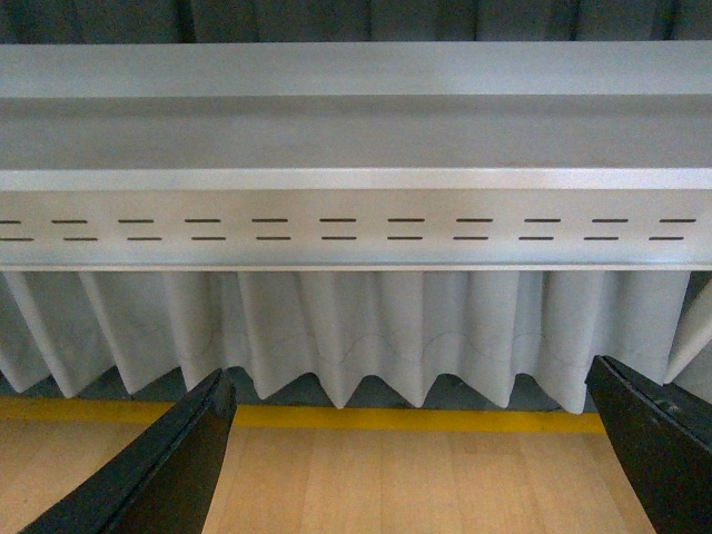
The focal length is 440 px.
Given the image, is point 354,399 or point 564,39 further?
point 354,399

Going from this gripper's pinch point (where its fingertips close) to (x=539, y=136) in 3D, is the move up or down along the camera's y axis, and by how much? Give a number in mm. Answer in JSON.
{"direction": "up", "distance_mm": 165}

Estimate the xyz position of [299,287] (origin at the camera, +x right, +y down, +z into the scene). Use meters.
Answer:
(-0.099, 0.026, 0.774)

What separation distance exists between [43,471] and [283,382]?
411 millimetres

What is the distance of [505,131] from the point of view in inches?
18.43

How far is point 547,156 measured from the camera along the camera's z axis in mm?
416

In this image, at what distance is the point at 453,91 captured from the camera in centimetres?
50.4

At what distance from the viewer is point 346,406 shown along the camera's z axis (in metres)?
0.79

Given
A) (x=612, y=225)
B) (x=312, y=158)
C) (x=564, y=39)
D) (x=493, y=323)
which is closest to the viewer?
(x=312, y=158)

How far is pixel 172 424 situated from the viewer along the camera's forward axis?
0.261 feet

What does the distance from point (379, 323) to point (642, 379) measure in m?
0.69

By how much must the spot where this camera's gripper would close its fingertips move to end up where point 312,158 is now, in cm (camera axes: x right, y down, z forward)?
(-5.2, -13.5, 33.6)

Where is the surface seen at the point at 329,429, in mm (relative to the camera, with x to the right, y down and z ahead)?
(-46, 272, 763)

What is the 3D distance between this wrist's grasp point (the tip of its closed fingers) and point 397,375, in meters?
0.66

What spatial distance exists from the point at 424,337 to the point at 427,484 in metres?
0.23

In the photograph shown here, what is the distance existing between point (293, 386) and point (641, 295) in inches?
24.19

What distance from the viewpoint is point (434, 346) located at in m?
0.74

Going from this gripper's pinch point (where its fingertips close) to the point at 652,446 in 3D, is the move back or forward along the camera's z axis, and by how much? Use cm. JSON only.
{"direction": "back", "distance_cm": 2.0}

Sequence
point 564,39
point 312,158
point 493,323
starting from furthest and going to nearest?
point 493,323 → point 564,39 → point 312,158

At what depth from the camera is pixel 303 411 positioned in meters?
0.78

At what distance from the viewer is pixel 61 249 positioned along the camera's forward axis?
72.0 cm

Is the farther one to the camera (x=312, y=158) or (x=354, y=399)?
(x=354, y=399)

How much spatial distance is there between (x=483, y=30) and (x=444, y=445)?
0.62 metres

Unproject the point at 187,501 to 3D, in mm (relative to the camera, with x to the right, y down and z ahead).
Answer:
(-31, 43, 82)

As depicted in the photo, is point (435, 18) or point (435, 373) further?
point (435, 373)

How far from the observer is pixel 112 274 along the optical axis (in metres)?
0.76

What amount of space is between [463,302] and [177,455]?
0.74m
